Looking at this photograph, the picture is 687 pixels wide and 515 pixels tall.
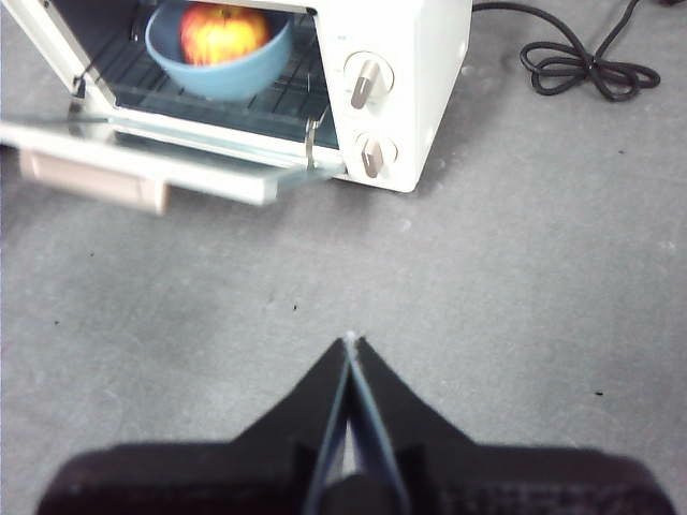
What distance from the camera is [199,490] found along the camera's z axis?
52 millimetres

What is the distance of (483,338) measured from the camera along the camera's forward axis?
390mm

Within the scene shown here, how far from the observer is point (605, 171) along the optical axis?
46.2cm

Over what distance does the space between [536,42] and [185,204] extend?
40.8 centimetres

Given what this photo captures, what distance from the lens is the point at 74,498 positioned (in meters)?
0.052

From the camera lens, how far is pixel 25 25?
1.371 ft

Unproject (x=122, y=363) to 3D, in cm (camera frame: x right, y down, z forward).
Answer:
(-19.4, 9.1, 41.2)

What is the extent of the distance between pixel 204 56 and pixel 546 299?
34.2cm

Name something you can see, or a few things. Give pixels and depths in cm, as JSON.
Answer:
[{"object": "ridged matte blue bowl", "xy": [220, 70], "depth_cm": 37.4}, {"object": "round red-yellow apple", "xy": [222, 30], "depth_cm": 38.2}]

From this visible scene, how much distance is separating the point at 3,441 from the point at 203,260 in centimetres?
21.3

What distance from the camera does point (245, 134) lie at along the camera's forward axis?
46.0cm

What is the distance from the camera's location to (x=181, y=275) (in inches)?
17.78

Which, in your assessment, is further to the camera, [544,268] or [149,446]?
[544,268]

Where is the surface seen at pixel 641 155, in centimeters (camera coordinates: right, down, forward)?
(27.8, -9.7, 46.7)

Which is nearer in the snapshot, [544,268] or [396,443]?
[396,443]

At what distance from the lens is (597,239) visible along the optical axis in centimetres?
42.5

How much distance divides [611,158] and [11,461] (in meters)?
0.585

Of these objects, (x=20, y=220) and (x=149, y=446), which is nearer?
(x=149, y=446)
